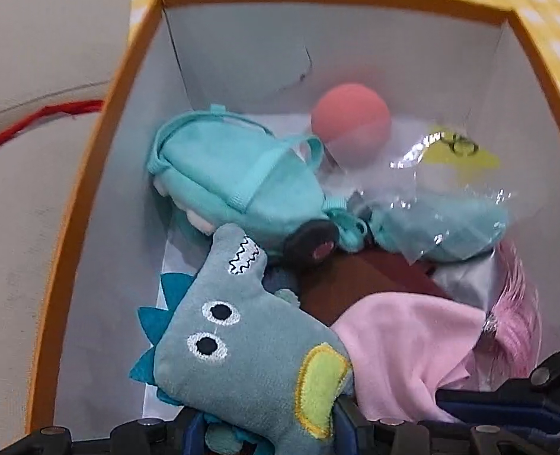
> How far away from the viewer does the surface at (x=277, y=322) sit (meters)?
I'd say 0.136 m.
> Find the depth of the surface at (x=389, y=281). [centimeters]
I'd estimate 22.1 cm.
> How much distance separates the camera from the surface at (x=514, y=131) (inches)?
I'd estimate 9.0 in.
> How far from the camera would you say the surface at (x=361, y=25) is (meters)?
Roughly 0.248 m from the viewpoint.
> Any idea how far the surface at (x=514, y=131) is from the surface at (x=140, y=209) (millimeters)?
roughly 214 mm
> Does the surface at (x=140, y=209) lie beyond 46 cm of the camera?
No
